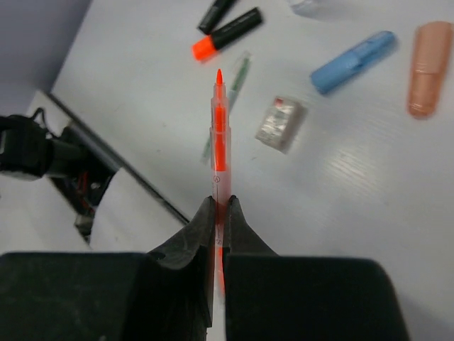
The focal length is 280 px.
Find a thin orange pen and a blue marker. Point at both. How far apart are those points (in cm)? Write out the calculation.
Thin orange pen: at (220, 131), depth ≈ 12.9 cm
Blue marker: at (377, 46), depth ≈ 26.6 cm
Gap across the image ≈ 17.7 cm
Depth gap = 26.6 − 12.9 = 13.7 cm
Distance = √(gap across the image² + depth gap²) = √(17.7² + 13.7²) = 22.4 cm
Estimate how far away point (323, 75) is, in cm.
28.7
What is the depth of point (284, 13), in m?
0.341
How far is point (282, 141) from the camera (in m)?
0.306
